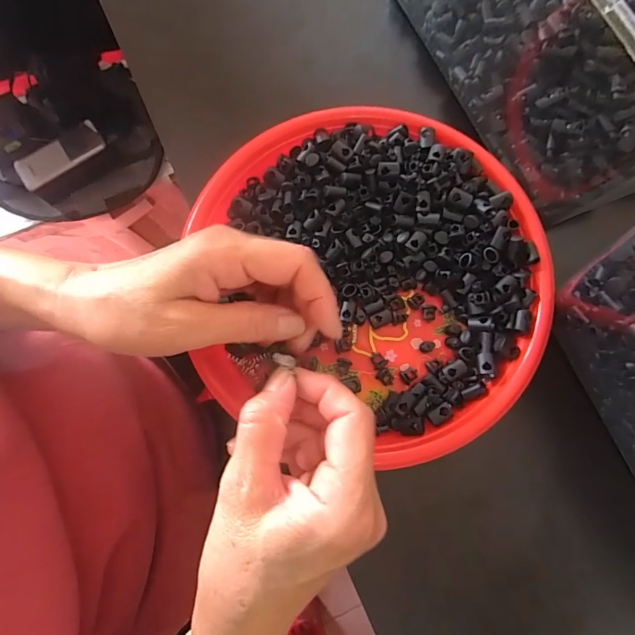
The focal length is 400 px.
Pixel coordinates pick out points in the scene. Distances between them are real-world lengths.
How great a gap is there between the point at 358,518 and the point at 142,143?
67.0 centimetres

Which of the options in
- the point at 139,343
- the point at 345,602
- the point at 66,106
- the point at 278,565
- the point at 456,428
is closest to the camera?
the point at 278,565

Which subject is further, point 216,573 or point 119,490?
point 119,490

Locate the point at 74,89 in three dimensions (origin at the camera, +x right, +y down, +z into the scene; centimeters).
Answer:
(-37.3, -35.1, 62.2)

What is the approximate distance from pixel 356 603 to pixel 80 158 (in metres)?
1.025

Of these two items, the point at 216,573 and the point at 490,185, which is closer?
the point at 216,573

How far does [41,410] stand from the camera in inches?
10.51

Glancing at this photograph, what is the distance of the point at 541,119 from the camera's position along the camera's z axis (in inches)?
11.31

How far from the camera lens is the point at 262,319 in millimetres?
204

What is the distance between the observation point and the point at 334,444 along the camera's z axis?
18.2 centimetres

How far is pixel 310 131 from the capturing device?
0.293 m

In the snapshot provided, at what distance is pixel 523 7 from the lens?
11.35 inches

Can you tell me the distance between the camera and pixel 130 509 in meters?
0.300

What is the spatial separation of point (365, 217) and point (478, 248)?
7.8cm

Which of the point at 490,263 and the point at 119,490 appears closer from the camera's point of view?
the point at 490,263

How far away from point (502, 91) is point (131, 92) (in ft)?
1.910

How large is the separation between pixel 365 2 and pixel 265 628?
1.454ft

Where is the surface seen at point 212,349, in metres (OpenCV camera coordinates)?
(-0.068, 0.021, 0.264)

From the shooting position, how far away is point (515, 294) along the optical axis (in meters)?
0.260

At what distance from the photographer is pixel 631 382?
0.722ft

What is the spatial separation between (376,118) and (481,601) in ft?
1.075

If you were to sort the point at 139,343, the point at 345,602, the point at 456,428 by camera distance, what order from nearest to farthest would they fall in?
the point at 139,343 → the point at 456,428 → the point at 345,602

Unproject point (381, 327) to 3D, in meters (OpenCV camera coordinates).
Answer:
(0.044, 0.007, 0.281)
